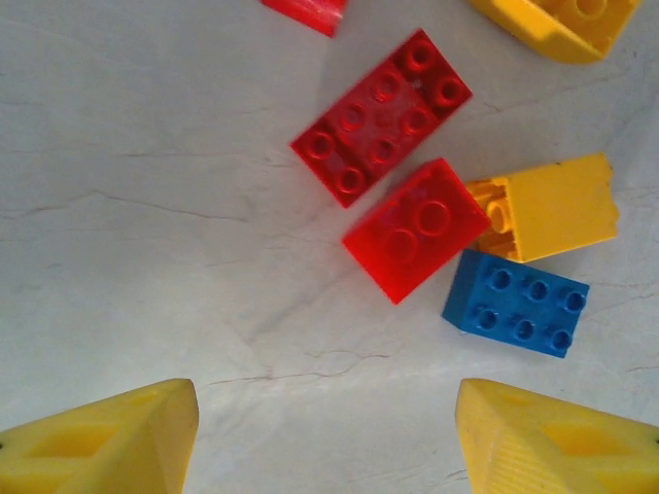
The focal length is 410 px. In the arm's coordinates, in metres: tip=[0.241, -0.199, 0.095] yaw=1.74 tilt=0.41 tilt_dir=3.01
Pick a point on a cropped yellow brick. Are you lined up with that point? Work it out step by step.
Cropped yellow brick: at (573, 31)
Where the gripper would land: (301, 319)
Offset right in the picture: about 0.099 m
Offset up in the picture: about 0.110 m
Picture right, in the arm's axes = (cos(yaw), sin(yaw)) = (cos(1.74), sin(1.74)) = (-0.168, 0.986)
Picture up, in the arm's axes = (-sin(yaw), cos(yaw)) = (-0.986, -0.168)
Move = offset right * picture right + offset up * picture up = 0.099 * (-0.168, 0.986) + 0.110 * (-0.986, -0.168) = (-0.125, 0.079) m
New position = tip + move = (0.241, -0.199) + (-0.125, 0.079) = (0.116, -0.120) m
Distance to move = sqrt((-0.125)^2 + 0.079^2) = 0.148 m
Lined up (within 0.02 m)? 0.148 >= 0.02, so no
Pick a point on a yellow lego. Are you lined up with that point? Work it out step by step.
Yellow lego: at (554, 208)
Where the gripper would land: (301, 319)
Offset right in the picture: about 0.088 m
Offset up in the picture: about 0.045 m
Picture right, in the arm's axes = (cos(yaw), sin(yaw)) = (cos(1.74), sin(1.74)) = (-0.168, 0.986)
Picture up, in the arm's axes = (-sin(yaw), cos(yaw)) = (-0.986, -0.168)
Move = offset right * picture right + offset up * picture up = 0.088 * (-0.168, 0.986) + 0.045 * (-0.986, -0.168) = (-0.059, 0.079) m
New position = tip + move = (0.241, -0.199) + (-0.059, 0.079) = (0.182, -0.120) m
Distance to move = sqrt((-0.059)^2 + 0.079^2) = 0.099 m
Lined up (within 0.02 m)? 0.099 >= 0.02, so no
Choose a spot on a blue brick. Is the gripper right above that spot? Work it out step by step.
Blue brick: at (505, 301)
Where the gripper would land: (301, 319)
Offset right in the picture: about 0.079 m
Offset up in the picture: about 0.009 m
Picture right, in the arm's axes = (cos(yaw), sin(yaw)) = (cos(1.74), sin(1.74)) = (-0.168, 0.986)
Picture up, in the arm's axes = (-sin(yaw), cos(yaw)) = (-0.986, -0.168)
Move = offset right * picture right + offset up * picture up = 0.079 * (-0.168, 0.986) + 0.009 * (-0.986, -0.168) = (-0.022, 0.076) m
New position = tip + move = (0.241, -0.199) + (-0.022, 0.076) = (0.219, -0.123) m
Distance to move = sqrt((-0.022)^2 + 0.076^2) = 0.079 m
Lined up (within 0.02 m)? 0.079 >= 0.02, so no
